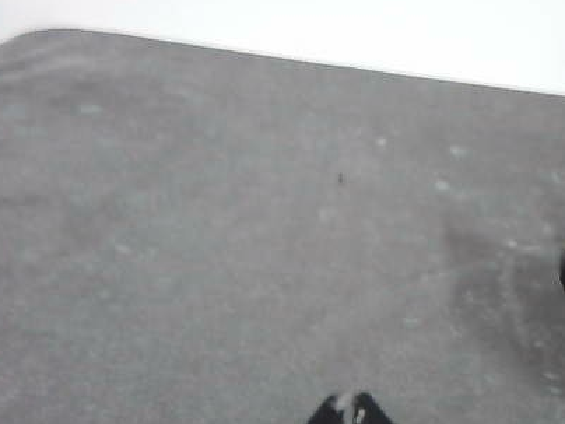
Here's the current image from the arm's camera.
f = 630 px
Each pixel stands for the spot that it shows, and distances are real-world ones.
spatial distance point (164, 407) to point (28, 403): 5.3 centimetres
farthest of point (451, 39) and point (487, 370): Point (451, 39)
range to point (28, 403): 26.6 centimetres
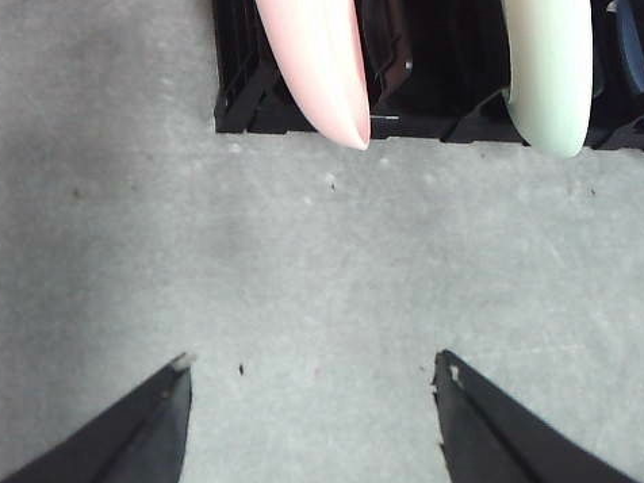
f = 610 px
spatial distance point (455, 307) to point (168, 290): 17.8 centimetres
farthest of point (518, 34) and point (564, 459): Point (518, 34)
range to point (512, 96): 34.1 centimetres
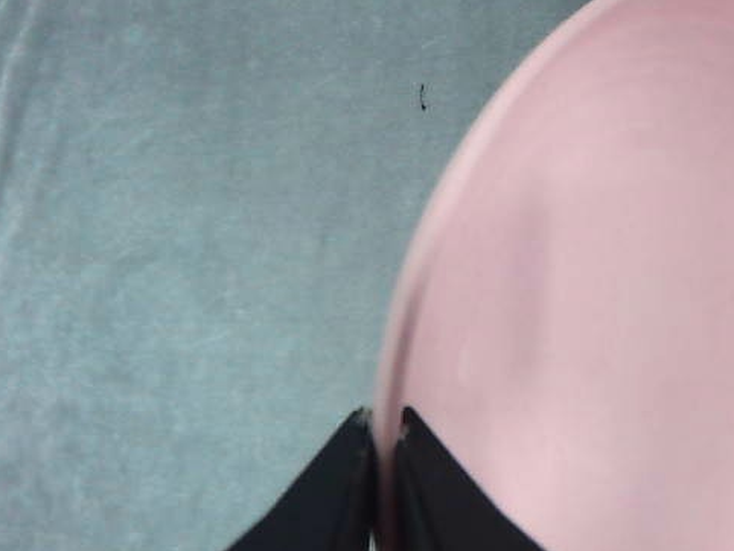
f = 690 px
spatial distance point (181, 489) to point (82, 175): 22.9 centimetres
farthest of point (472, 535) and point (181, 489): Point (181, 489)
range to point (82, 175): 49.6 centimetres
